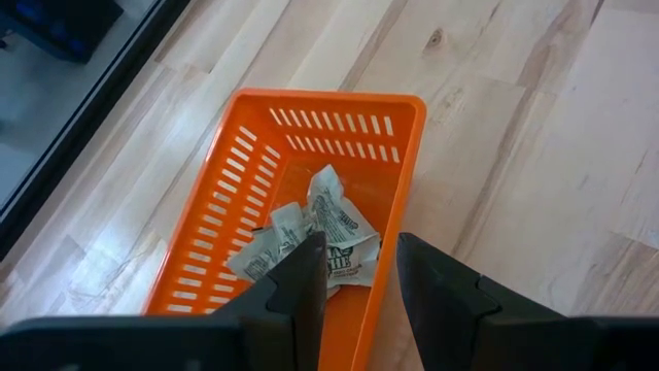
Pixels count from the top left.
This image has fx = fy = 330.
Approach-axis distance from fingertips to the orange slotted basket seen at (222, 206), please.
The axial distance from the jaws to the orange slotted basket seen at (222, 206) is 8.0 centimetres.
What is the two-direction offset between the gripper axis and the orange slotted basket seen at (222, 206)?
Aligning the claw with the orange slotted basket seen at (222, 206) in the end effector's frame takes 7.4 centimetres to the left and 2.0 centimetres down.
